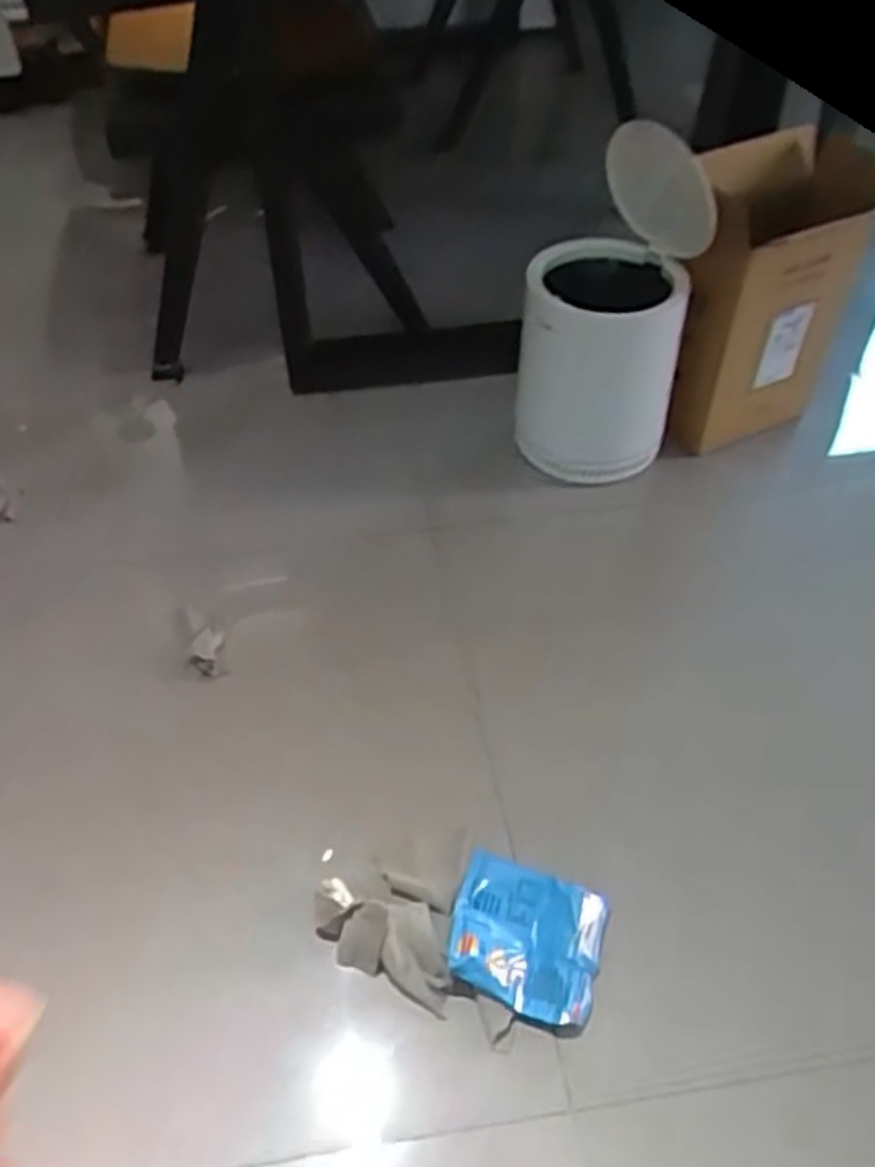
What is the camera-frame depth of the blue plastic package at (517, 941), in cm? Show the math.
Edge pixels: (450, 915), (599, 970)
True size across the line of sight ≈ 16.2 cm
Size in the image = √((599 − 450)² + (970 − 915)²) = 159 px
Focal length ≈ 930 px
Distance from the camera = focal length × true size / size in the image = 930 × 16.2 / 159 = 94.8 cm
